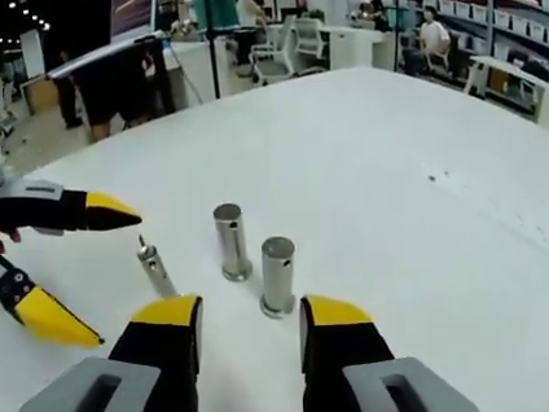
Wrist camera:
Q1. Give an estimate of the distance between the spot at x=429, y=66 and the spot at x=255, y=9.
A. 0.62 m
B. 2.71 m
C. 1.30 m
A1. B.

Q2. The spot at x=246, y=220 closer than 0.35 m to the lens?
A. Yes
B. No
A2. A.

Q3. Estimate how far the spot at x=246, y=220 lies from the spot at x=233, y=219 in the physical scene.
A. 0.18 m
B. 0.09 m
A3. B.

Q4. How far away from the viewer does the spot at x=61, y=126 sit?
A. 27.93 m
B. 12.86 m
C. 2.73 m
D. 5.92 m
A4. C.

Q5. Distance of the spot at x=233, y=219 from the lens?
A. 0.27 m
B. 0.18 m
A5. B.

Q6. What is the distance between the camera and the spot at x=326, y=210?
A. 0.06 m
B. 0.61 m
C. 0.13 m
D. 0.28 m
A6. D.

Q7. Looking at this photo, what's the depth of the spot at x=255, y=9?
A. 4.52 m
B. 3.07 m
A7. B.

